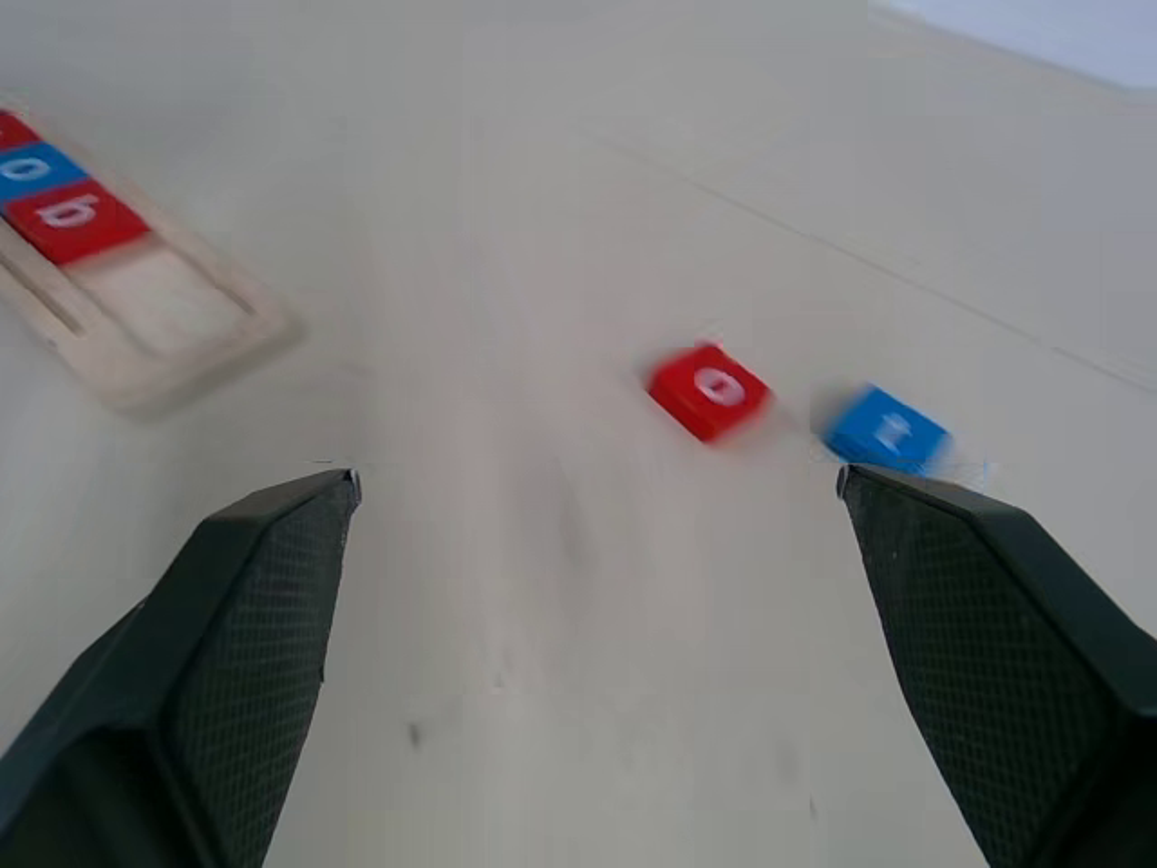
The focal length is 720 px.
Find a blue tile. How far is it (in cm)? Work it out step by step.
Location: (881, 433)
Edges: (844, 413), (930, 466)
Apparent size = √((930 - 844)² + (466 - 413)²) = 101 px
Real size ≈ 3.2 cm
Depth = focal length × real size / apparent size = 720 × 3.2 / 101 = 22.8 cm
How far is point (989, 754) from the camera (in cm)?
7.0
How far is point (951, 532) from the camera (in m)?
0.076
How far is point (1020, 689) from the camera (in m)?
0.066
